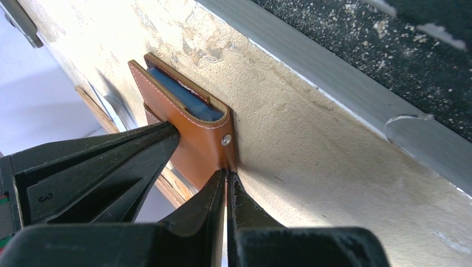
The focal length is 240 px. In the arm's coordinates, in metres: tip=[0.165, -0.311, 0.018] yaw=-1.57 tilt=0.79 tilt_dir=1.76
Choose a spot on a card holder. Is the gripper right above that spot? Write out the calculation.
Card holder: at (203, 155)
Going straight down, the gripper lands at: (237, 165)
Error right in the image: about -0.014 m
Error up in the image: about 0.013 m
Image right, in the arm's axes = (cos(yaw), sin(yaw)) = (cos(-1.57), sin(-1.57)) = (0.001, -1.000)
Image up, in the arm's axes = (-sin(yaw), cos(yaw)) = (1.000, 0.001)
Move = error right * image right + error up * image up = -0.014 * (0.001, -1.000) + 0.013 * (1.000, 0.001) = (0.013, 0.014) m
Goal = tip + move = (0.165, -0.311) + (0.013, 0.014) = (0.178, -0.297) m
Length of the move = sqrt(0.013^2 + 0.014^2) = 0.019 m
Lined up (within 0.02 m)? 0.019 < 0.02, so yes
